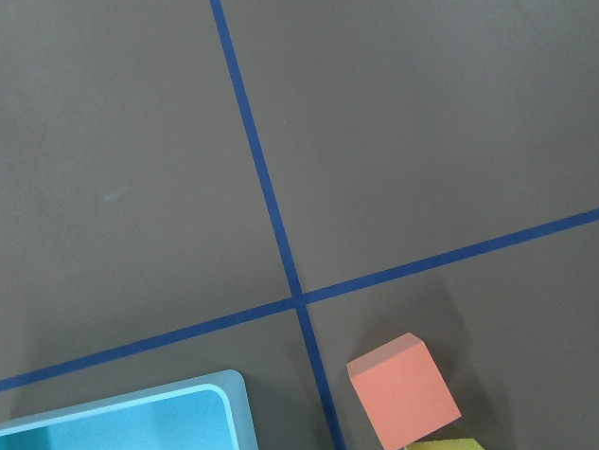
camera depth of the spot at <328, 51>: 0.43 meters
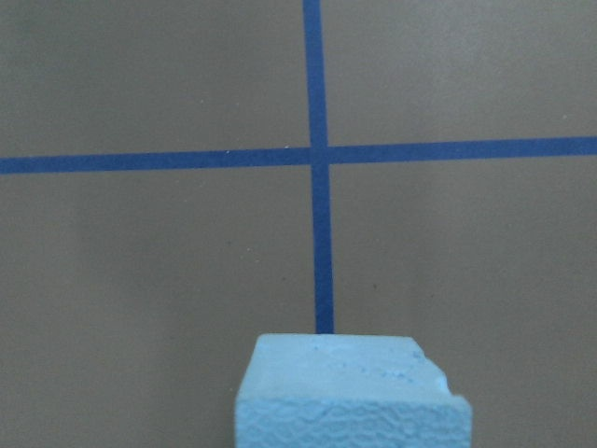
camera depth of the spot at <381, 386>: 0.13 meters
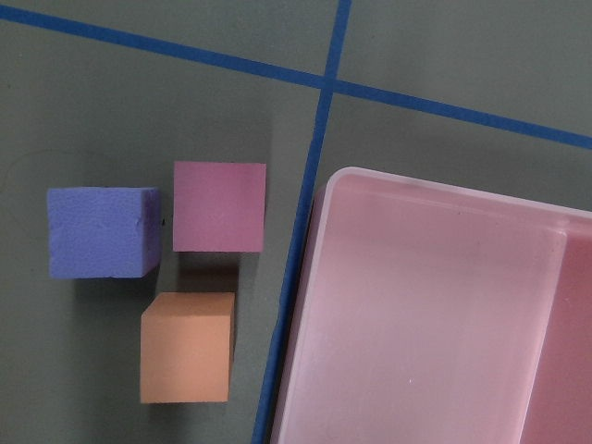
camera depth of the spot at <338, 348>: 0.36 meters
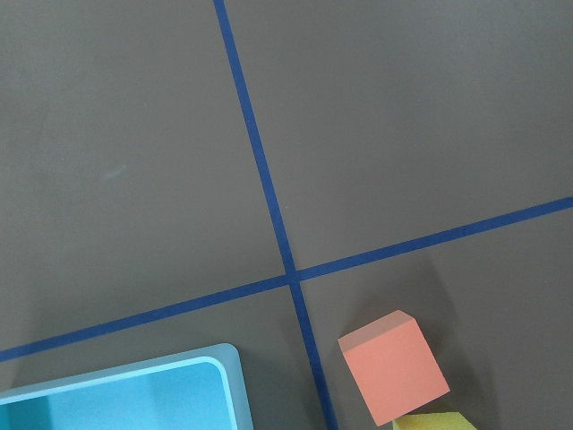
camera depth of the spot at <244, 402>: 0.36 meters
